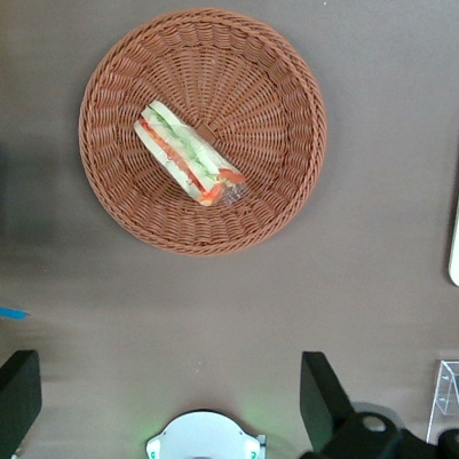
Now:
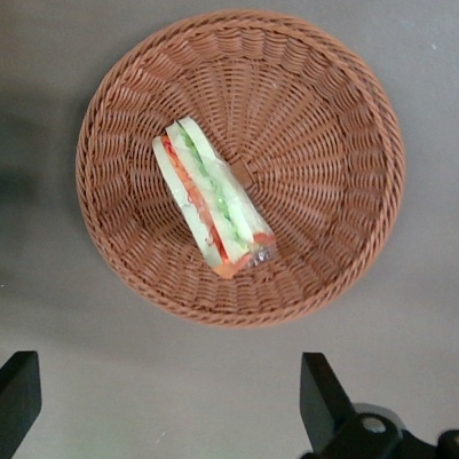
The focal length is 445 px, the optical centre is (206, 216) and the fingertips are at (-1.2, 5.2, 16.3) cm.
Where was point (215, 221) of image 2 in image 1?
[190, 167]
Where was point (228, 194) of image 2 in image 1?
[195, 146]
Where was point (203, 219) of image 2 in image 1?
[181, 168]
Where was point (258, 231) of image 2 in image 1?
[223, 167]
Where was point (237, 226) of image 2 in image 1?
[206, 166]
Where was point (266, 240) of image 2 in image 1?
[234, 177]
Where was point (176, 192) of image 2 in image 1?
[159, 156]
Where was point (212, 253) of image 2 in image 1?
[192, 189]
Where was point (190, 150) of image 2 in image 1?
[162, 123]
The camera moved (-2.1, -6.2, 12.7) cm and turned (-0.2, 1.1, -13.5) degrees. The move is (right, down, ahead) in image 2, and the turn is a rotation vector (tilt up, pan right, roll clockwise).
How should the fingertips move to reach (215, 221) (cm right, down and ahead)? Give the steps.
Same point in image 1: (190, 167)
Lens distortion: small
Corrected for the turn = (190, 167) rotated by (0.2, -1.1, 13.5) degrees = (194, 162)
Disparity in y = 162 - 221 = -59 px
Pixels from centre = 162 - 216 = -54 px
Depth = (focal length · move down - pixels from centre · move ahead) / disparity = (445 · (-6.2) - (-54) · 12.7) / (-59) = (-2759 - (-685.8)) / (-59) = -2073.2 / (-59) = 35.1 cm
Right of the camera = (x - centre x) · depth / focal length = (215 - 206) · 35.1 / 445 = 0.7 cm
Down from the camera = (y - centre y) · depth / focal length = (221 - 216) · 35.1 / 445 = 0.4 cm
Offset = (right, down, depth) - fingertips = (0.7, 0.4, 35.1) - (-1.2, 5.2, 16.3) = (1.9, -4.8, 18.8) cm
Between the fingers? no
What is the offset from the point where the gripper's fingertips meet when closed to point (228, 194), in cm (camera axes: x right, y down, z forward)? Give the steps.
Same point in image 1: (195, 146)
Lens distortion: small
Corrected for the turn = (195, 146) rotated by (0.2, -1.1, 13.5) degrees = (203, 143)
Disparity in y = 143 - 194 = -51 px
Pixels from centre = 143 - 216 = -73 px
Depth = (focal length · move down - pixels from centre · move ahead) / disparity = (445 · (-6.2) - (-73) · 12.7) / (-51) = (-2759 - (-927.1)) / (-51) = -1831.9 / (-51) = 35.9 cm
Right of the camera = (x - centre x) · depth / focal length = (228 - 206) · 35.9 / 445 = 1.8 cm
Down from the camera = (y - centre y) · depth / focal length = (194 - 216) · 35.9 / 445 = -1.8 cm
Offset = (right, down, depth) - fingertips = (1.8, -1.8, 35.9) - (-1.2, 5.2, 16.3) = (3.0, -7.0, 19.6) cm
Between the fingers? no
